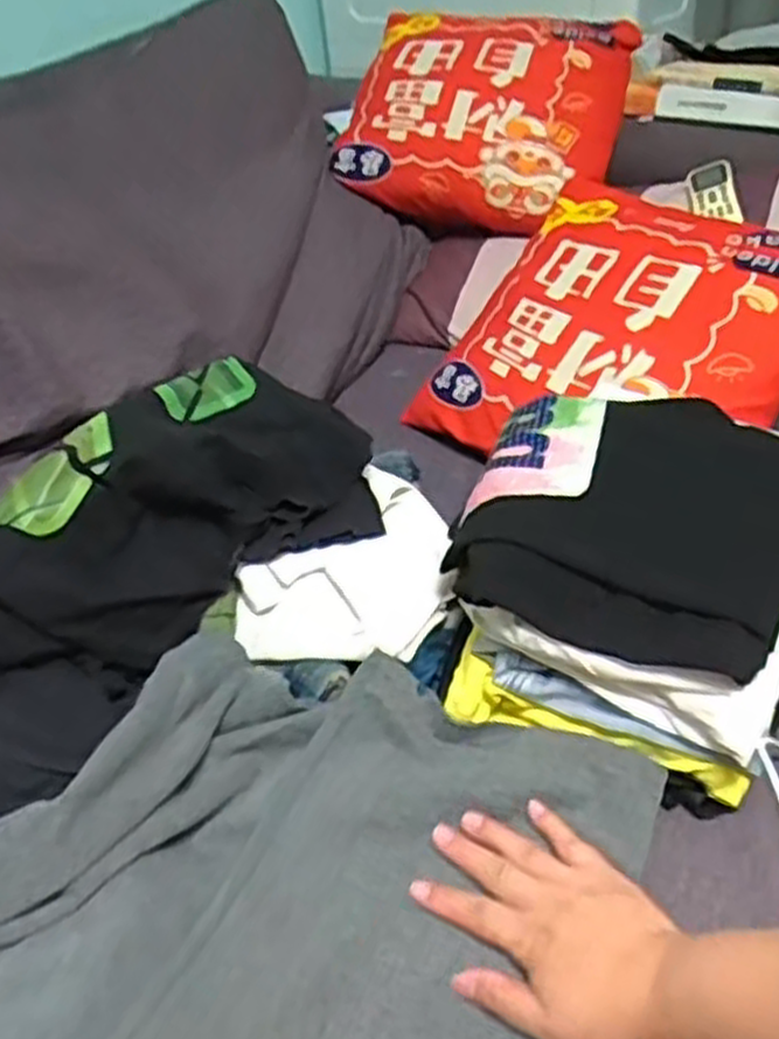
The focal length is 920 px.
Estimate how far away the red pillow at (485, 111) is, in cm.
115.0
